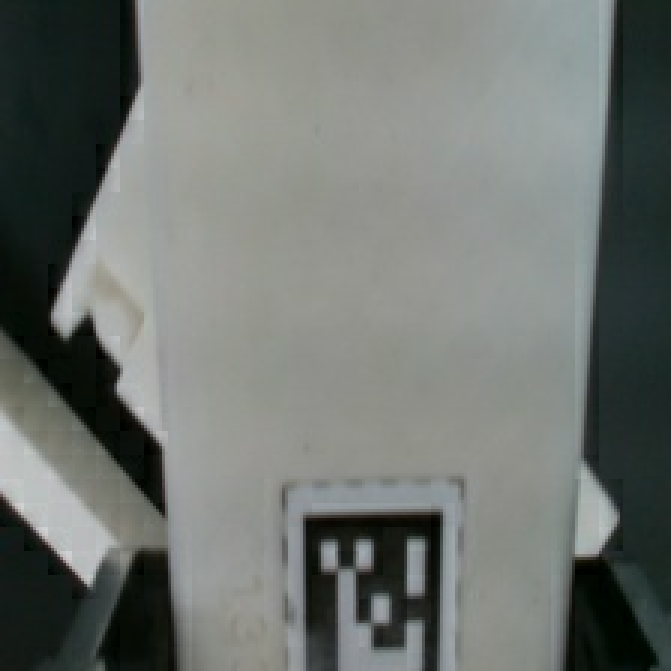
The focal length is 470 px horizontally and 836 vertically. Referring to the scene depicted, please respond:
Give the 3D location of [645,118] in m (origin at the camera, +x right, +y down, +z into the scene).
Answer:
(0.153, -0.060, 0.238)

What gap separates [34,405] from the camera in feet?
0.726

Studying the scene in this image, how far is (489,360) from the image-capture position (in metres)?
0.064

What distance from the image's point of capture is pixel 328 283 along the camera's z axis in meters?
0.062

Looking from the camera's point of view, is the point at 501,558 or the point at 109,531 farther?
the point at 109,531

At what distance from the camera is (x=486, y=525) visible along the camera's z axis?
0.067m

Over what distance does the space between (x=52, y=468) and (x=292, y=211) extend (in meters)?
0.202

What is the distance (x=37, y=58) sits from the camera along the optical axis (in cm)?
21.3

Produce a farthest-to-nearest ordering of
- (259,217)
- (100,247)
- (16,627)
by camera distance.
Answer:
(16,627) → (100,247) → (259,217)

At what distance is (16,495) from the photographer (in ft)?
0.703

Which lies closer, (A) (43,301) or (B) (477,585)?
(B) (477,585)

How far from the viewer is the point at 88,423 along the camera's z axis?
24.4cm

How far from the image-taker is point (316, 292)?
62 millimetres

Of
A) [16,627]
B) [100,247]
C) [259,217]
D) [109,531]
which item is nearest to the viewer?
[259,217]

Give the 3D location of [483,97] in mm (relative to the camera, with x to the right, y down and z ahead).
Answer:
(18, -16, 59)

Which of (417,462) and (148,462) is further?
(148,462)

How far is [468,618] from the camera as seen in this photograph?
0.069 m

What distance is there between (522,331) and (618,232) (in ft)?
0.727

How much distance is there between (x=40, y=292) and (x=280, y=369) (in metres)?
0.217

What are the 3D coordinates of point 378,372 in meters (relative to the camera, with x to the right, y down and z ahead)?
(0.005, 0.003, 0.064)

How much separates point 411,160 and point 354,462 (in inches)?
0.95

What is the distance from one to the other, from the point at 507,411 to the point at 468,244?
0.014 meters

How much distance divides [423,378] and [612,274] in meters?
0.230
